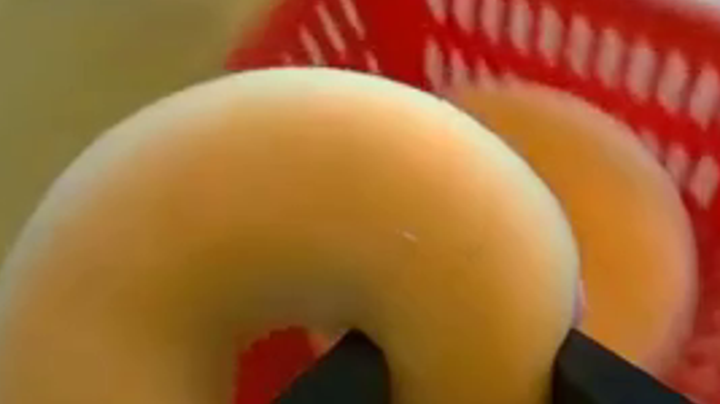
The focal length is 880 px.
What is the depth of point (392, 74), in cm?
21.1
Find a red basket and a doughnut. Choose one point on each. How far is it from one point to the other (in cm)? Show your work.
Red basket: at (432, 4), depth: about 19.5 cm
Doughnut: at (610, 187), depth: about 17.9 cm
Offset in the image plane: about 5.5 cm
Depth offset = 19.5 - 17.9 = 1.6 cm
Total distance = sqrt(offset in the image plane^2 + depth offset^2) = sqrt(5.5^2 + 1.6^2) = 5.7 cm
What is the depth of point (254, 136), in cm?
10.1
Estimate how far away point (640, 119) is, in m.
0.184
